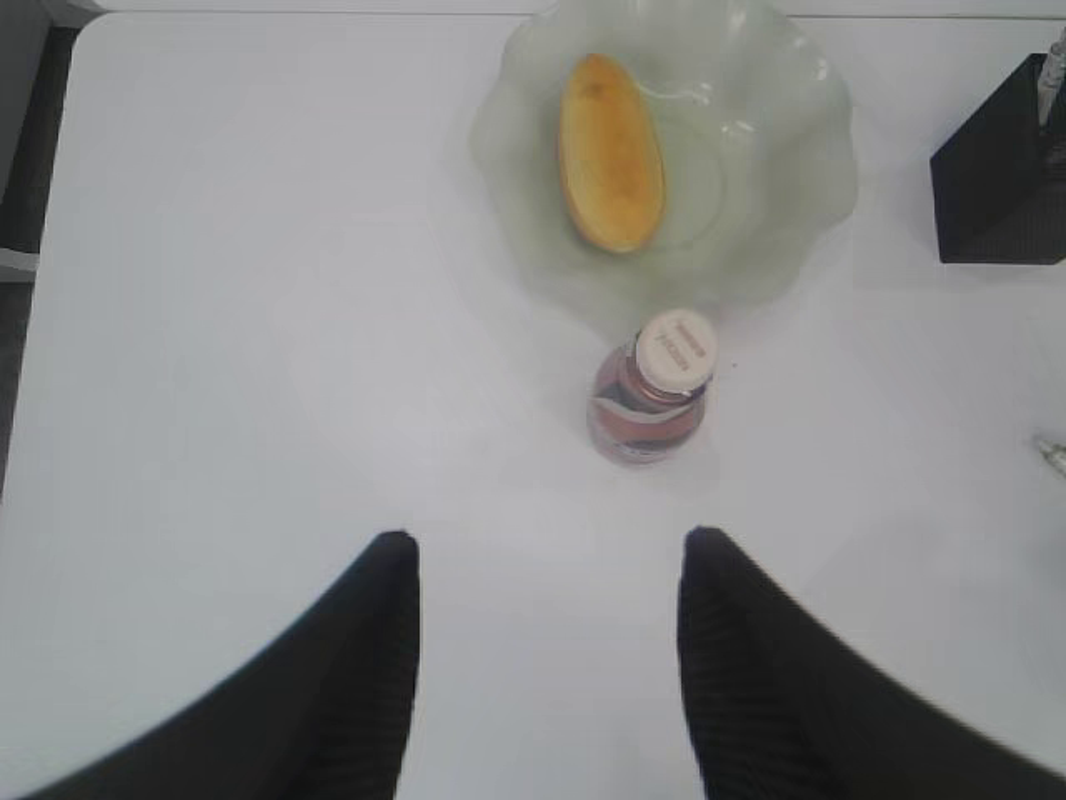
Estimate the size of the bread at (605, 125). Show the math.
Physical size ~ 11.7 cm
Opposite edges: (596, 53), (621, 252)
Size in pixels = sqrt((621 - 596)**2 + (252 - 53)**2) = 201 px
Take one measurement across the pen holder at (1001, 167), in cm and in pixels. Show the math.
Physical size ~ 10.1 cm
Opposite edges: (998, 89), (998, 262)
Size in pixels = 262 - 89 = 173 px
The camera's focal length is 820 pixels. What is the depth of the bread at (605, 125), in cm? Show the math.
Distance = focal length * physical size / size in pixels = 820 * 11.7 / 201 = 47.7 cm
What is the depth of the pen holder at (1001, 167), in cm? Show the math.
Distance = focal length * physical size / size in pixels = 820 * 10.1 / 173 = 47.9 cm
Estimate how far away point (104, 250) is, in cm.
51.2
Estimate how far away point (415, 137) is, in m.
0.527
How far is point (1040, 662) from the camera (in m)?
0.448
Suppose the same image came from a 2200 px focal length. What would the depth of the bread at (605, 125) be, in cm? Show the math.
Distance = focal length * physical size / size in pixels = 2200 * 11.7 / 201 = 128.1 cm
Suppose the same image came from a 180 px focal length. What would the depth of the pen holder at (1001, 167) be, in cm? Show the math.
Distance = focal length * physical size / size in pixels = 180 * 10.1 / 173 = 10.5 cm
